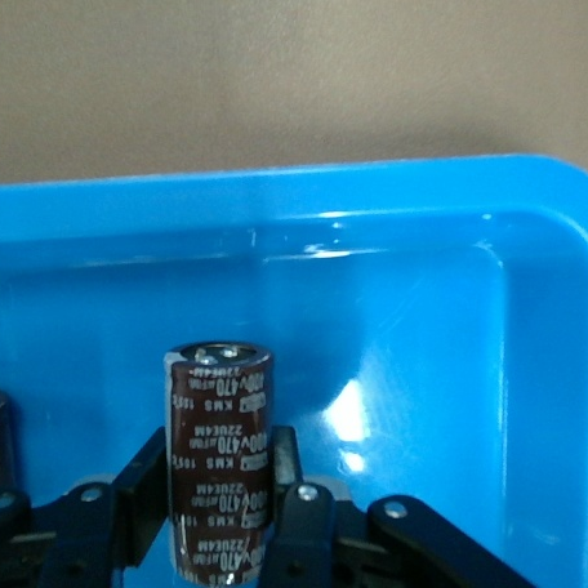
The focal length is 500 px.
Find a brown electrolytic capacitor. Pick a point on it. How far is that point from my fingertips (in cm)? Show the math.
Where the fingertips would meet: pixel (221, 473), depth ≈ 16.4 cm
Brown electrolytic capacitor: pixel (221, 433), depth ≈ 12.5 cm
Forward = object depth − fingertip depth = 12.5 − 16.4 = -3.9 cm
Right of the fingertips ≈ 0.2 cm
Down from the fingertips ≈ -2.5 cm
Distance = √(forward² + right² + down²) = √((-3.9)² + 0.2² + (-2.5)²) = 4.6 cm
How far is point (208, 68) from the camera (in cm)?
15.1
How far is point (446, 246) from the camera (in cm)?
15.8
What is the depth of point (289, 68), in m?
0.152
